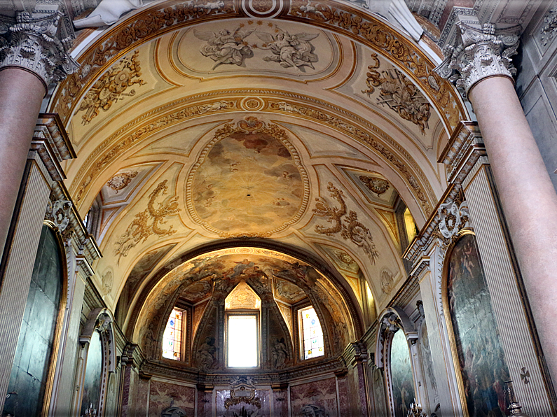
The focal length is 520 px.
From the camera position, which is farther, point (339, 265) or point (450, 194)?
point (339, 265)

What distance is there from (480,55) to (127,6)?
250 inches

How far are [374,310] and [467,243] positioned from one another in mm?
9042

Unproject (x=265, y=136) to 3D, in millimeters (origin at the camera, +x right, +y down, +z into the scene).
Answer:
(-367, -2110, 15193)

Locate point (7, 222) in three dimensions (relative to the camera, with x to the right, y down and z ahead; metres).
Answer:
(-3.48, 0.18, 6.67)

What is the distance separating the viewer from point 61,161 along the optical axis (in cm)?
1005

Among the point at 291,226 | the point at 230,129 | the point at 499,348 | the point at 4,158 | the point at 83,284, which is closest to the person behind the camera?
the point at 4,158

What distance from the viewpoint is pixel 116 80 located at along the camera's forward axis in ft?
36.8

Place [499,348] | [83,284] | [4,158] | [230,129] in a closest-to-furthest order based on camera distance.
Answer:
[4,158] → [499,348] → [83,284] → [230,129]

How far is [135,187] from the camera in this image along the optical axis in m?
15.4

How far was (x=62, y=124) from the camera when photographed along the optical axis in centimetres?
867

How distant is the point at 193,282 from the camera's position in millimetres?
22565

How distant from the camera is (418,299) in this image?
14117mm

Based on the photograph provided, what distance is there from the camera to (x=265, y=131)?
14826 mm

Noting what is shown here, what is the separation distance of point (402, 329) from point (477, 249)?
589cm

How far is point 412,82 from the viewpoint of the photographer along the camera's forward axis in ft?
34.6

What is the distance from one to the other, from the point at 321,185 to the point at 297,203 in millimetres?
1727

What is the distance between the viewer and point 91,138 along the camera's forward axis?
11.6 meters

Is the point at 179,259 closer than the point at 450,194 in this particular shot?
No

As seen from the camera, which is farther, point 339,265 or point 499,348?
point 339,265

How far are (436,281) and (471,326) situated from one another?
1.78 meters

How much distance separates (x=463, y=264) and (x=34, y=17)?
29.2 feet

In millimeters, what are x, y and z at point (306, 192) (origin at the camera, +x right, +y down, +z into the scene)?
(923, -520, 17227)
